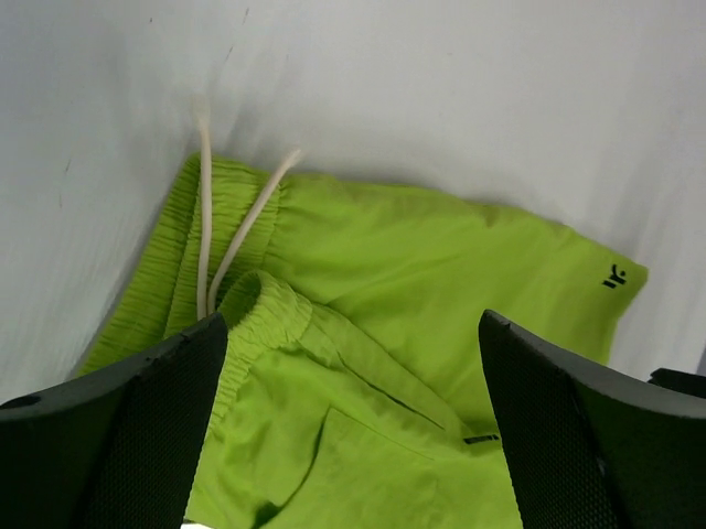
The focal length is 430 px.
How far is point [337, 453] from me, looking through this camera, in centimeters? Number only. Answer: 31.6
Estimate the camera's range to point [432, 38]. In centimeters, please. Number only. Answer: 32.8
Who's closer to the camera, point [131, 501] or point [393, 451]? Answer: point [131, 501]
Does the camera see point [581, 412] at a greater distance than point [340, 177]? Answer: no
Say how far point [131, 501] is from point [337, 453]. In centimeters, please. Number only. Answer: 24.7
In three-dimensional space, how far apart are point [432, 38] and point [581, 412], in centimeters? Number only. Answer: 31.9
